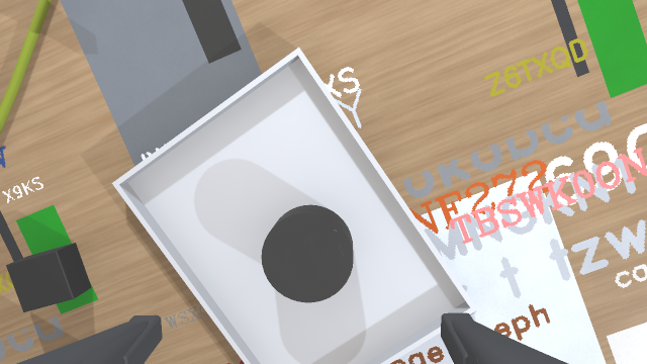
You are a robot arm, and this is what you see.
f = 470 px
| end effector centering move for the tray seen at (x=271, y=175) | Left 1.9 centimeters; up 3.4 centimeters |
| end effector centering move for point (x=564, y=120) | Right 11.6 centimeters; up 6.0 centimeters |
| the block seen at (x=49, y=277) L-R distance from jaws | Left 12.3 centimeters |
| measured fingertip distance to the cap seen at (x=308, y=254) | 6.4 centimeters |
| fingertip-to-point (x=369, y=279) lateral offset | Right 2.8 centimeters |
